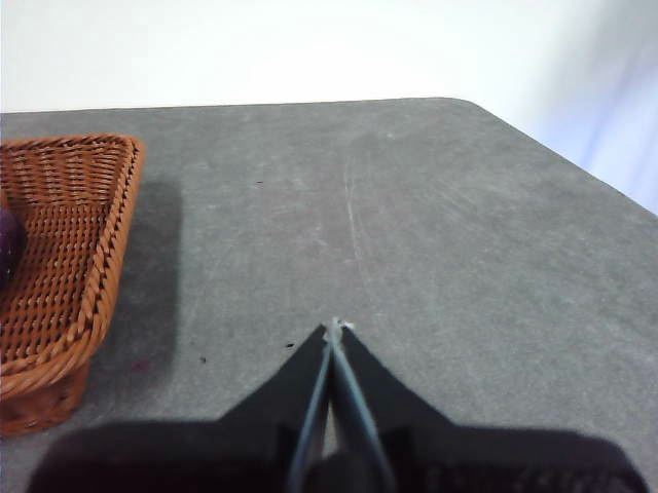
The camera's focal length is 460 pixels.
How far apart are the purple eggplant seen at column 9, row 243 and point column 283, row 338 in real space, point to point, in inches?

7.5 inches

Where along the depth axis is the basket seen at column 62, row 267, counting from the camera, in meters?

0.339 meters

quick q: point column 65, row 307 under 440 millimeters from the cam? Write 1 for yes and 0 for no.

1

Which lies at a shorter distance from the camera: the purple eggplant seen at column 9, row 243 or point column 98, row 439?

point column 98, row 439

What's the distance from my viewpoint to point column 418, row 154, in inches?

23.1 inches

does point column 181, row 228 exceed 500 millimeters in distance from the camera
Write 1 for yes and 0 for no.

0

